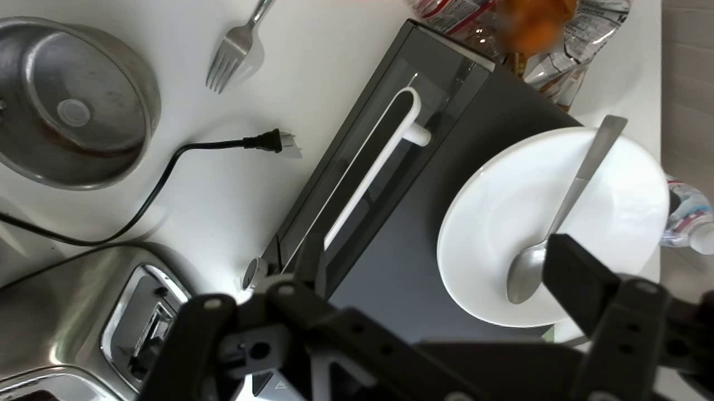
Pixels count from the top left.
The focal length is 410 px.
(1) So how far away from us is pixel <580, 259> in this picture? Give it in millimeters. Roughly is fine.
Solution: Approx. 136 mm.
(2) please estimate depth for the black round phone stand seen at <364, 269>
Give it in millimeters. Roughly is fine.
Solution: I don't see the black round phone stand anywhere in the frame.
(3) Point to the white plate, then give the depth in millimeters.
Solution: <494, 223>, 302 mm
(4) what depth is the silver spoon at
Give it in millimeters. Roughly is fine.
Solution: Approx. 301 mm.
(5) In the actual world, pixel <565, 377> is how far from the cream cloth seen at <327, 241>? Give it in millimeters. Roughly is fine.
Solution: No cream cloth in view, so I can't say.
